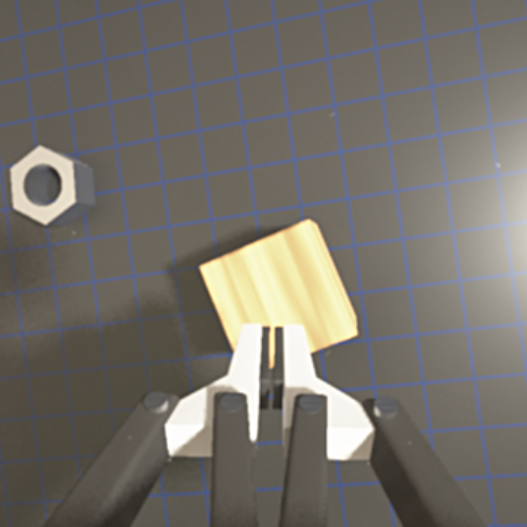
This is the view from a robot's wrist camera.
I need to move sideways to line up with the block, and the move is 0.003 metres right.
The separation between the fingertips and the spot at pixel 204,54 measures 0.155 metres.
The forward distance from the fingertips along the gripper's pointing direction to the nut is 0.117 metres.
The TCP, moving up or down in the tool frame to center on the spot at pixel 204,370, needs to go 0.077 metres down.
The TCP must translate sideways to align with the nut, by 0.117 metres left.
Laterally, the spot at pixel 204,370 lies away from the gripper tips by 0.034 metres left.
In the gripper's forward direction, the gap from the tips to the block measures 0.046 metres.
